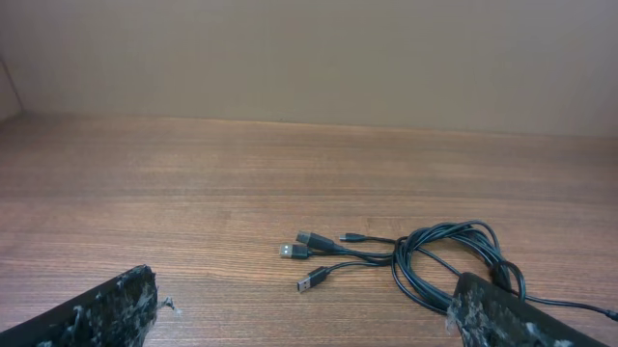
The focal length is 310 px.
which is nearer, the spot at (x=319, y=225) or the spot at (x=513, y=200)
spot at (x=319, y=225)

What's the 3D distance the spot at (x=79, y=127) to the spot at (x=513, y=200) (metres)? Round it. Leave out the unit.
0.70

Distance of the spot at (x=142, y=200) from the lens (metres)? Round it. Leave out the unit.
0.38

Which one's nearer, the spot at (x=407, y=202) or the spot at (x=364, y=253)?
spot at (x=364, y=253)

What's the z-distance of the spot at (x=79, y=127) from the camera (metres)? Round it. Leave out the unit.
0.54

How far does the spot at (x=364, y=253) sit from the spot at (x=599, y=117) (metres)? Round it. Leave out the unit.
0.61

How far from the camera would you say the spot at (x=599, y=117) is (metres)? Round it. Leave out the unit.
0.60

